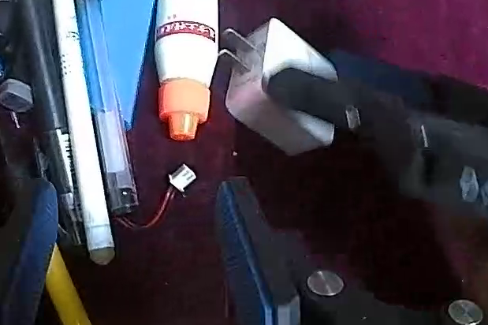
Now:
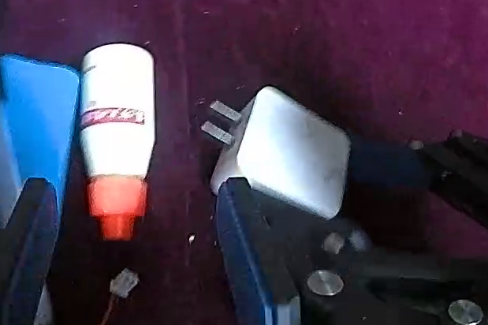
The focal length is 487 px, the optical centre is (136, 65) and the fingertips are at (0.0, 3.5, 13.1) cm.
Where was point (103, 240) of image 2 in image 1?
[169, 135]
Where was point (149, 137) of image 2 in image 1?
[215, 54]
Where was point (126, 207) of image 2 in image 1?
[192, 107]
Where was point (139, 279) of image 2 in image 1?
[195, 175]
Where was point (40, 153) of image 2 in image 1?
[122, 51]
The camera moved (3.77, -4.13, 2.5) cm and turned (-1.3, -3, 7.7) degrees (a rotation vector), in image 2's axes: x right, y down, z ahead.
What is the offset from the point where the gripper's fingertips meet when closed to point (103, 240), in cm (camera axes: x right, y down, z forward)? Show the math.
Match in image 1: (169, 135)
Lens distortion: small
Corrected for the turn = (169, 135) rotated by (1.3, 3, -7.7) degrees = (203, 117)
Disparity in y = 117 - 240 = -123 px
Pixels from centre = 117 - 65 = 52 px
Depth = (focal length * move down - pixels from centre * move ahead) / disparity = (487 * (-4.13) - 52 * 2.5) / (-123) = (-2011.31 - 130) / (-123) = -2141.31 / (-123) = 17.4 cm
Right of the camera: about -1.2 cm
Down from the camera: about 6.5 cm
Offset = (right, down, depth) - fingertips = (-1.2, 6.5, 17.4) - (0.0, 3.5, 13.1) = (-1.2, 3.0, 4.3) cm
Between the fingers? no
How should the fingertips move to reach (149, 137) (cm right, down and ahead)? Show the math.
Match in image 1: (215, 54)
Lens distortion: small
Corrected for the turn = (215, 54) rotated by (1.3, 3, -7.7) degrees = (238, 30)
Disparity in y = 30 - 137 = -107 px
Pixels from centre = 30 - 65 = -35 px
Depth = (focal length * move down - pixels from centre * move ahead) / disparity = (487 * (-4.13) - (-35) * 2.5) / (-107) = (-2011.31 - (-87.5)) / (-107) = -1923.81 / (-107) = 18.0 cm
Right of the camera = (x - centre x) * depth / focal length = (149 - 136) * 18.0 / 487 = 0.5 cm
Down from the camera = (y - centre y) * depth / focal length = (137 - 65) * 18.0 / 487 = 2.7 cm
Offset = (right, down, depth) - fingertips = (0.5, 2.7, 18.0) - (0.0, 3.5, 13.1) = (0.5, -0.8, 4.9) cm
Between the fingers? no
